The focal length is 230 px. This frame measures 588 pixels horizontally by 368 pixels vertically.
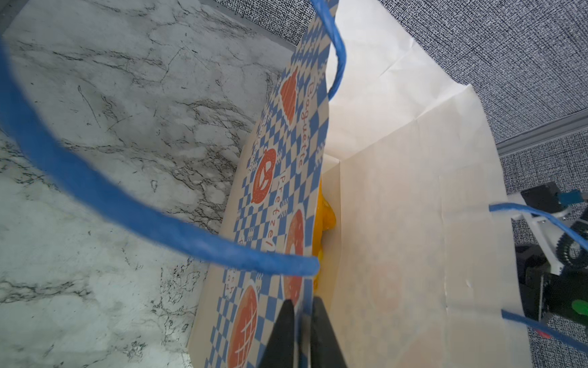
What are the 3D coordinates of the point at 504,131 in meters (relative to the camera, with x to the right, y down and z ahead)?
(0.655, -0.154, 0.688)

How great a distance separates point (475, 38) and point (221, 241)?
2.104 ft

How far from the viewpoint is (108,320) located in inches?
10.12

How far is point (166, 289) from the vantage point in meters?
0.286

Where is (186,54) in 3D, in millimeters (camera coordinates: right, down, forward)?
(-176, -199, 371)

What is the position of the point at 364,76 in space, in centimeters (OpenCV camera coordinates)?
(6.8, -9.7, 21.7)

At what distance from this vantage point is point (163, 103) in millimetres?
337

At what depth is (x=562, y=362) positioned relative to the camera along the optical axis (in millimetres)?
549

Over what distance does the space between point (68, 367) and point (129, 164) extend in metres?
0.207

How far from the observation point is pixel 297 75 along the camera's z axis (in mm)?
153

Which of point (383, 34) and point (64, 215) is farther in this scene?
point (64, 215)

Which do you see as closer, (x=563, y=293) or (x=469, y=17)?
(x=563, y=293)

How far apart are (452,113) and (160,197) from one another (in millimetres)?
352

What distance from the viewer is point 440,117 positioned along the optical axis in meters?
0.220

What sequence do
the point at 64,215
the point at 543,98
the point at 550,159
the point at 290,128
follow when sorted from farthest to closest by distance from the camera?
the point at 550,159 > the point at 543,98 > the point at 64,215 > the point at 290,128

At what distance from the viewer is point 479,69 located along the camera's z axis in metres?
0.523

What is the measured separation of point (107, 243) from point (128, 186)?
0.066m

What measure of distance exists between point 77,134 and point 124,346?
0.790 ft

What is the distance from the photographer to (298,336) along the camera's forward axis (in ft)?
0.269

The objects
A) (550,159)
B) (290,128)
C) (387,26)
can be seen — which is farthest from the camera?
(550,159)

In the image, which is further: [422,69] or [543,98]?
[543,98]

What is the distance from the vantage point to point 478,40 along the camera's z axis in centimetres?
46.6

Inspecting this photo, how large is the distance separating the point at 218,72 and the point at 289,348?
1.350 feet
